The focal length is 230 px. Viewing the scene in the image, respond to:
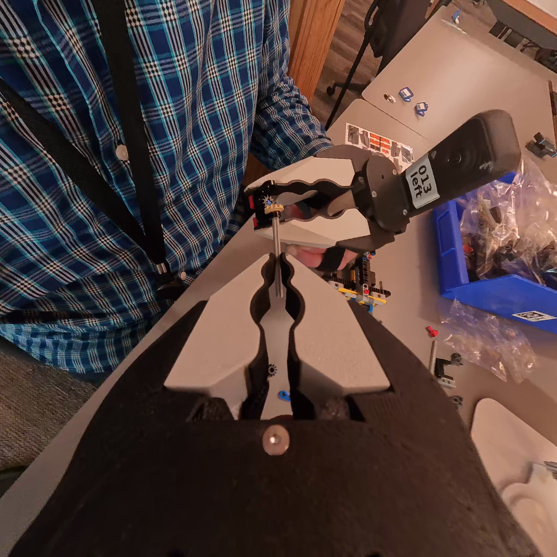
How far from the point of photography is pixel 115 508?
0.04m

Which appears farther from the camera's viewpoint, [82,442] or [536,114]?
[536,114]

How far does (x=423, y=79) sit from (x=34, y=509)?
1122mm

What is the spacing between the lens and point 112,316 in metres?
0.27

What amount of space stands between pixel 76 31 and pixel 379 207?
0.717ft

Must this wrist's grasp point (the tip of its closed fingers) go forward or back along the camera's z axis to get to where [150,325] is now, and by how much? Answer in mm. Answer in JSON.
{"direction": "forward", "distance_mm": 196}

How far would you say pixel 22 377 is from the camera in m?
0.78

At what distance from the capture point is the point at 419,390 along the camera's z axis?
0.207ft

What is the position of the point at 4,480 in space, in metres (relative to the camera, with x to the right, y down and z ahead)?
(-0.787, 0.581, 0.671)

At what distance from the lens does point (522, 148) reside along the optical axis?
668 mm

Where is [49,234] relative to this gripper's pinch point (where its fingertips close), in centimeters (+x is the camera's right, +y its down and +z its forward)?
(-15.7, -1.5, 0.7)

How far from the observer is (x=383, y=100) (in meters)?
0.59

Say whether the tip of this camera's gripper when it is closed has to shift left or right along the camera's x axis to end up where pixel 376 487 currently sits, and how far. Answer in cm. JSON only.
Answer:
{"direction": "right", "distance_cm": 1.7}

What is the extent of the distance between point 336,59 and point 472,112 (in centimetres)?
227.3

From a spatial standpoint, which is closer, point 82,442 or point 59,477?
point 82,442

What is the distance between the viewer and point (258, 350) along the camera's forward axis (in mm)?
74

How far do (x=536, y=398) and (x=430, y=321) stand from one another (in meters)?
0.18

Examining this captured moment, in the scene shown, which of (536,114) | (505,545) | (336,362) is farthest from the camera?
(536,114)

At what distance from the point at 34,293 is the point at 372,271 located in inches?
14.63

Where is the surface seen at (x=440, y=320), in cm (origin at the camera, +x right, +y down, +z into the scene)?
(24.2, 6.3, 35.0)

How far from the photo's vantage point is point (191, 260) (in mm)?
280

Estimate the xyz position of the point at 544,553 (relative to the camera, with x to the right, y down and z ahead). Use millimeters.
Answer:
(281, 290, 246)

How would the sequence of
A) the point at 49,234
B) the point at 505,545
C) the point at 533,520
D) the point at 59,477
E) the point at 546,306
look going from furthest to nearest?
the point at 546,306 > the point at 533,520 > the point at 59,477 > the point at 49,234 > the point at 505,545

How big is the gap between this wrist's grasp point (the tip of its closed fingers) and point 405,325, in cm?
26.7

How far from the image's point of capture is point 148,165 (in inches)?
6.54
